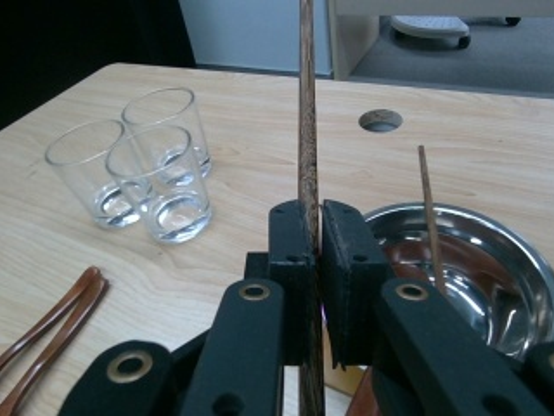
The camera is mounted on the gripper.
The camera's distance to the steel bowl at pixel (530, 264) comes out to 22 centimeters.
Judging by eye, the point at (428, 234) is 24 centimeters from the camera.
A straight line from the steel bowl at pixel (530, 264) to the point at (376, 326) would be 20 centimeters long.
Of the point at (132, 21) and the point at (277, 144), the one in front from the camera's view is the point at (277, 144).
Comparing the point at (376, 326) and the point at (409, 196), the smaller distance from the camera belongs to the point at (376, 326).
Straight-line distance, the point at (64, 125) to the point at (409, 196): 50 centimeters.
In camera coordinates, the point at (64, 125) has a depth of 56 centimeters.
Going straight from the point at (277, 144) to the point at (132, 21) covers 139 centimeters.
